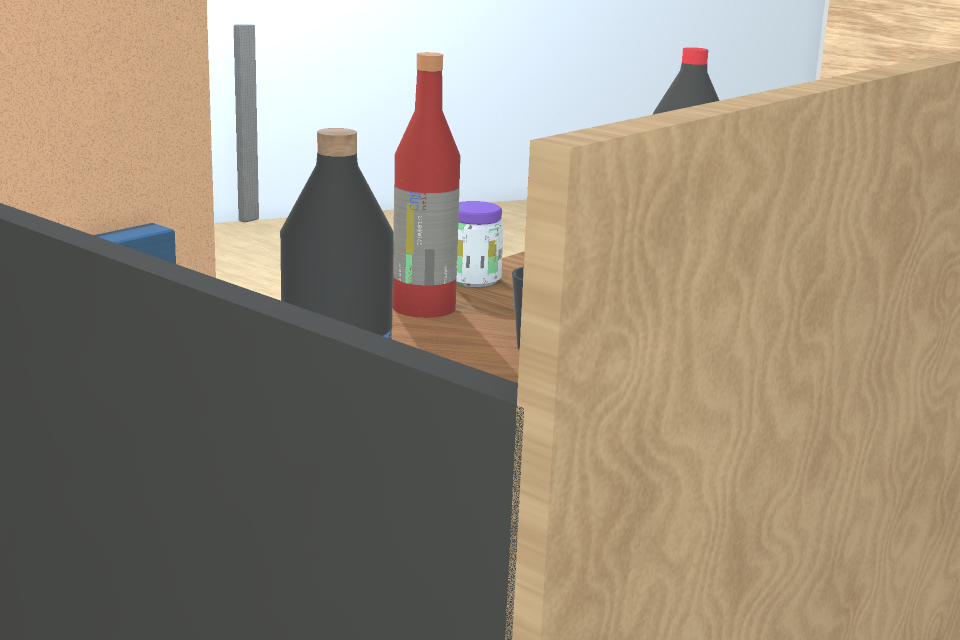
The jar at pixel (x=479, y=244) sits 161.7 centimetres from the camera.
The bottle at pixel (x=426, y=203) lies at roughly 146.8 centimetres from the camera.
Of the surface at (x=622, y=587) and the surface at (x=215, y=33), the more distant from the viewpoint is the surface at (x=215, y=33).
Measured from the camera, the surface at (x=446, y=250) sits behind the surface at (x=768, y=234) by 84.6 centimetres.
